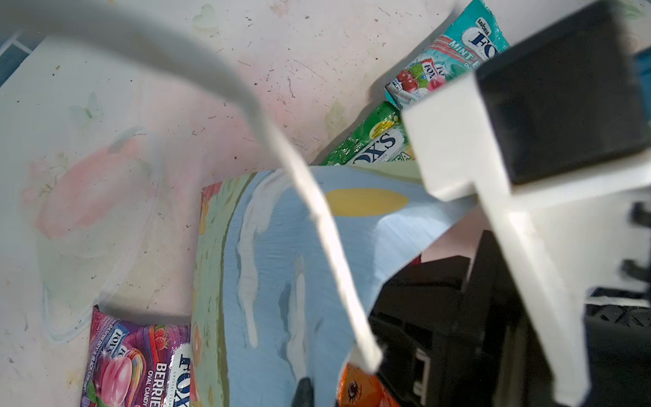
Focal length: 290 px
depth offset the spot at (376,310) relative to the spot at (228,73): -26.7 centimeters
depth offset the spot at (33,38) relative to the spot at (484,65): 33.1 centimeters
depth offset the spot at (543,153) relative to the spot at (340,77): -32.3 centimeters
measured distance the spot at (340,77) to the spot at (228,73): 14.9 centimeters
